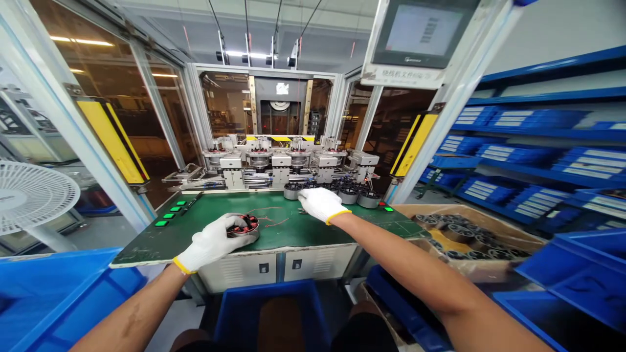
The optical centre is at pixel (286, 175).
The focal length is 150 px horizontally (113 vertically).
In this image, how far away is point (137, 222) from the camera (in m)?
0.487

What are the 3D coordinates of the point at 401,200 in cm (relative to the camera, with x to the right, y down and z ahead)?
(44.5, 12.8, 59.5)

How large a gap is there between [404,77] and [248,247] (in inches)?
25.47

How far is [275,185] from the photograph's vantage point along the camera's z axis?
55.2 centimetres

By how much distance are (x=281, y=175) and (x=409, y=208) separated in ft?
1.753

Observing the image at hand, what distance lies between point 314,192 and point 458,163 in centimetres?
249.5

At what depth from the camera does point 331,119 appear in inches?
42.85

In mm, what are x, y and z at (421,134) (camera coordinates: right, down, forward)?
(394, -159, 448)

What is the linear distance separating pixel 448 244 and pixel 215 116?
7.507 m

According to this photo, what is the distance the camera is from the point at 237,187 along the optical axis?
1.733ft

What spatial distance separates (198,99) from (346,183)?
1069 millimetres

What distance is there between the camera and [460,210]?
2.004 ft

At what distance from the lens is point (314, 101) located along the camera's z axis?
1.448 m

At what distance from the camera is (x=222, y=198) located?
58.2cm

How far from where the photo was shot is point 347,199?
19.97 inches

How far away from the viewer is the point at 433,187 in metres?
2.415

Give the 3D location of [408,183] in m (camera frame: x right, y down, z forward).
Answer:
(0.433, 0.036, 0.546)

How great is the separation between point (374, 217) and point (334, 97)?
1.012m
